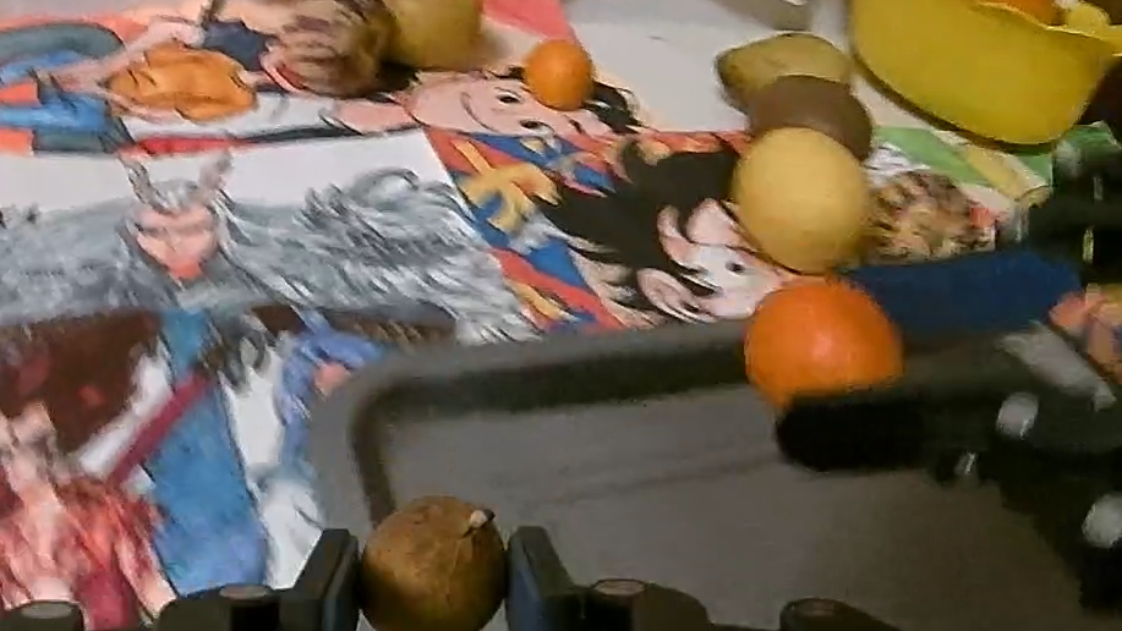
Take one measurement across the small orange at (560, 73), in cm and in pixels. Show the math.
Actual size ≈ 3.7 cm
Endpoints: (534, 47), (587, 100)
Apparent size = √((587 − 534)² + (100 − 47)²) = 75 px
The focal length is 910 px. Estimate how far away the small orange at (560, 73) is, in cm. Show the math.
Depth = focal length × actual size ÷ apparent size = 910 × 3.7 ÷ 75 = 44.9 cm
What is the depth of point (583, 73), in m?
0.43
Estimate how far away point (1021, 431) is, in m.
0.12
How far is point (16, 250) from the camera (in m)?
0.29
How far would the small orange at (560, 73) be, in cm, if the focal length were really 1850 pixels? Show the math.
Depth = focal length × actual size ÷ apparent size = 1850 × 3.7 ÷ 75 = 91.3 cm
